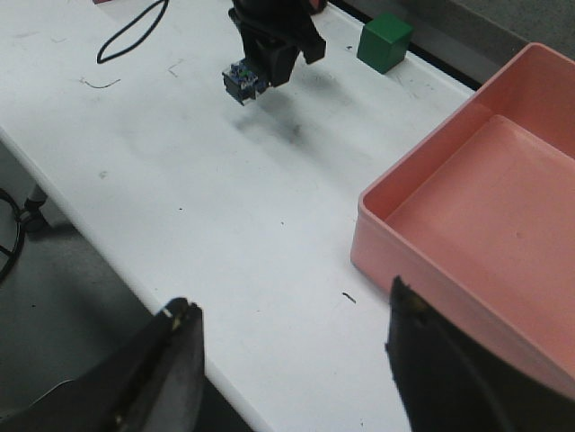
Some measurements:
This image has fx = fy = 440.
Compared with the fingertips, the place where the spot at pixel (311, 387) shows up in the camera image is lower.
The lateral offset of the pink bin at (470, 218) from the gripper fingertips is 19cm right.
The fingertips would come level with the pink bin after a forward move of 34cm.
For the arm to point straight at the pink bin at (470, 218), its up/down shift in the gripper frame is 11cm down.
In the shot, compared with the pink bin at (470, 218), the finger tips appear lower.
